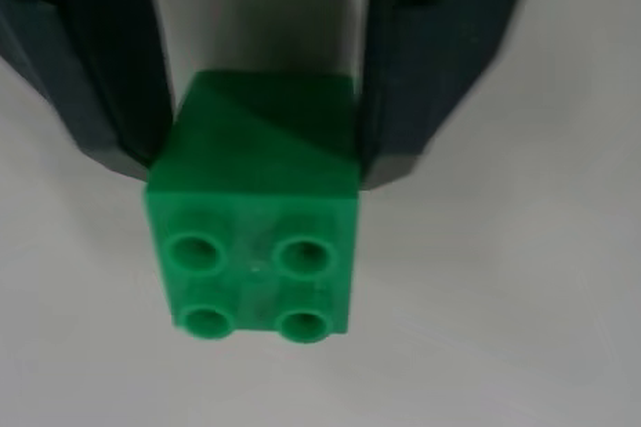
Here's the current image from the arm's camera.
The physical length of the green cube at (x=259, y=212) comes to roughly 4.6 centimetres.
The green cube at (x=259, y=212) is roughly 3.2 centimetres across.
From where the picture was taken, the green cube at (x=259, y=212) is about 8.3 centimetres away.
